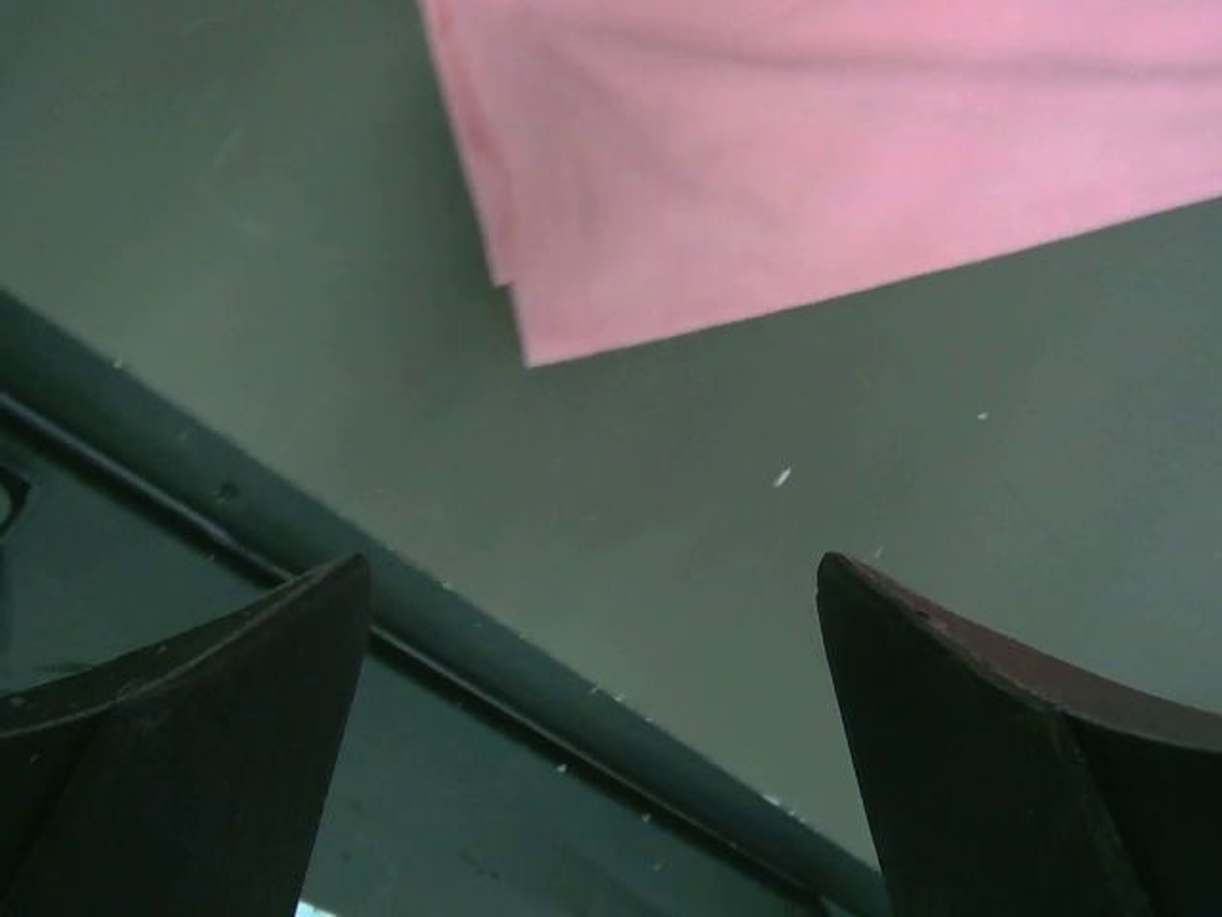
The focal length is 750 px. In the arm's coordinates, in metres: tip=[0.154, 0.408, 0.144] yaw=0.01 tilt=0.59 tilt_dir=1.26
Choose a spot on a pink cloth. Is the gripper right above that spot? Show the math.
Pink cloth: at (684, 163)
Going straight down, the gripper lands at: (521, 409)
Offset right in the image ≈ 0.055 m
Offset up in the image ≈ 0.083 m
Image right, in the arm's axes = (cos(yaw), sin(yaw)) = (cos(0.01), sin(0.01)) = (1.000, 0.010)
Image up, in the arm's axes = (-sin(yaw), cos(yaw)) = (-0.010, 1.000)
Move = offset right × image right + offset up × image up = 0.055 × (1.000, 0.010) + 0.083 × (-0.010, 1.000) = (0.054, 0.084) m
Goal = tip + move = (0.154, 0.408) + (0.054, 0.084) = (0.208, 0.492) m
Distance to move = √(0.054² + 0.084²) = 0.100 m
Lined up (within 0.02 m)? 0.100 ≥ 0.02, so no
